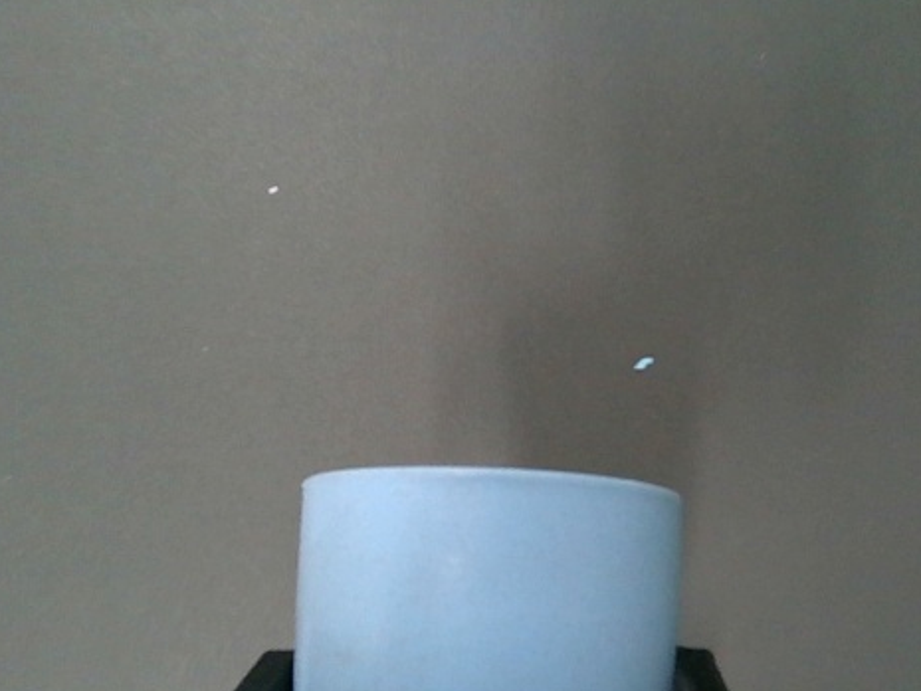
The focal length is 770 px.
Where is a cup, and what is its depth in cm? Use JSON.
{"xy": [488, 612], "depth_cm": 11.1}
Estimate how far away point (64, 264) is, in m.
0.283
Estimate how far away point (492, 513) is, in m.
0.112
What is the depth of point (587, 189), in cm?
30.1
